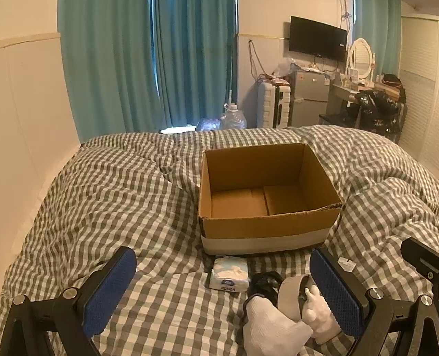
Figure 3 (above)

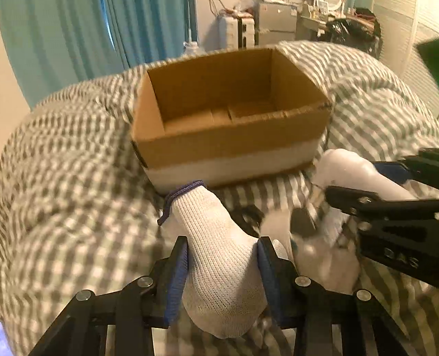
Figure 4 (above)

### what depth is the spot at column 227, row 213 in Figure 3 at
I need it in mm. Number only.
410

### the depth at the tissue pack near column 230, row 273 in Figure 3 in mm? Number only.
283

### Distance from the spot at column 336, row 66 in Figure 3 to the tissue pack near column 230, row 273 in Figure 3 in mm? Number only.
2259

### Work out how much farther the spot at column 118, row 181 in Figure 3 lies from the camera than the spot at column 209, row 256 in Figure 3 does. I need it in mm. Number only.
85

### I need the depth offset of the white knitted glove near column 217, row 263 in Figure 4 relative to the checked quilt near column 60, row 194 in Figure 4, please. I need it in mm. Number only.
-81

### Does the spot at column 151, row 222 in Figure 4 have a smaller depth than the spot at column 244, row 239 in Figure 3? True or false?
True.

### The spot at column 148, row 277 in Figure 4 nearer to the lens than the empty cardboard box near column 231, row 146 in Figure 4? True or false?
True.

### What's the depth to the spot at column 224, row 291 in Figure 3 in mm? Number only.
279

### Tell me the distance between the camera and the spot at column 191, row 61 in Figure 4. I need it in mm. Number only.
302

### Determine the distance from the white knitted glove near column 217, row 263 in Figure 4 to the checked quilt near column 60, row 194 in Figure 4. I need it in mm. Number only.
200

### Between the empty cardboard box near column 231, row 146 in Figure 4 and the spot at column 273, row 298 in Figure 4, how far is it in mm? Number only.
164

